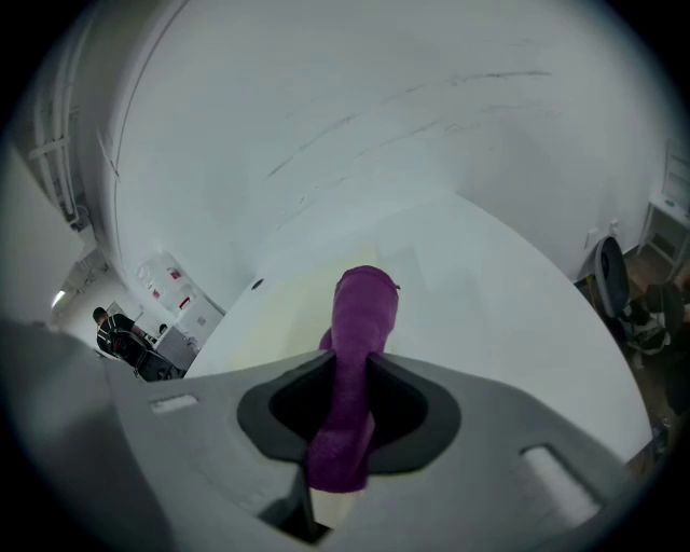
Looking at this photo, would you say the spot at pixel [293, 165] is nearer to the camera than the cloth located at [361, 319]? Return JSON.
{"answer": false}
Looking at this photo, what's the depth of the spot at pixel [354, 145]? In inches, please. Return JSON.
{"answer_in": 15.5}
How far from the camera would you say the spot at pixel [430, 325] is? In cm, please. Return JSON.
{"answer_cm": 18.2}
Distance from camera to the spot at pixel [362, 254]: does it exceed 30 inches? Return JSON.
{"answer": false}
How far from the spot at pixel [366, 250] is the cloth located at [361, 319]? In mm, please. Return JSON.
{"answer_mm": 312}
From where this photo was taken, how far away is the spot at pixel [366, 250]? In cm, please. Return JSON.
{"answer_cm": 40.3}
